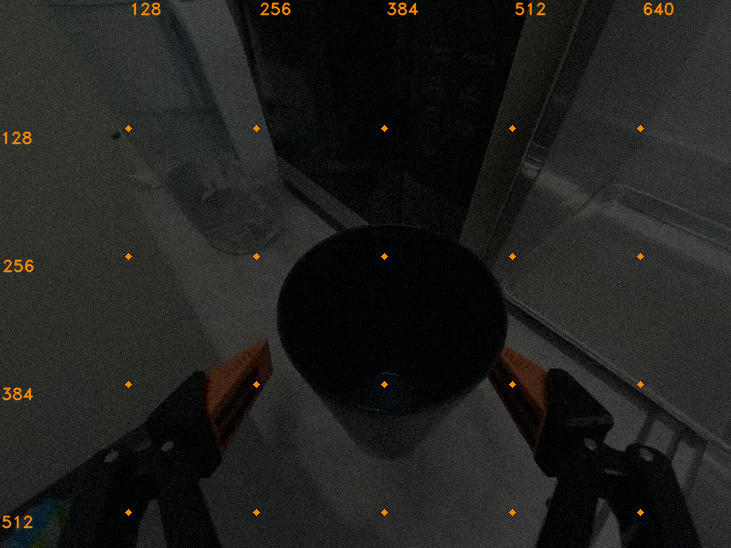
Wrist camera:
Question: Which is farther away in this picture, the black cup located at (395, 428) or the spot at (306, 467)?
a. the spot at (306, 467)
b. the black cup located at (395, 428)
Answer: a

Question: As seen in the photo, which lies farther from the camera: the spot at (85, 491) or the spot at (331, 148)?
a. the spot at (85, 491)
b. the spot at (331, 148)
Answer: b

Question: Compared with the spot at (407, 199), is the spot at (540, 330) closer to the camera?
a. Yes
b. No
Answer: b

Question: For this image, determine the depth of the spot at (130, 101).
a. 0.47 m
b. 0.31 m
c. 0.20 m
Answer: c

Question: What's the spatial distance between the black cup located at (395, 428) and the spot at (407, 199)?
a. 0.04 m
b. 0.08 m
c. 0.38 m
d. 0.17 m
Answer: d

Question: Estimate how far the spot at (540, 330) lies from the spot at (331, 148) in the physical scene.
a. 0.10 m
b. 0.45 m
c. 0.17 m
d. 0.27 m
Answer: d

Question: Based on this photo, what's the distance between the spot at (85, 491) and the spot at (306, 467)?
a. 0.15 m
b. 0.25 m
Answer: a

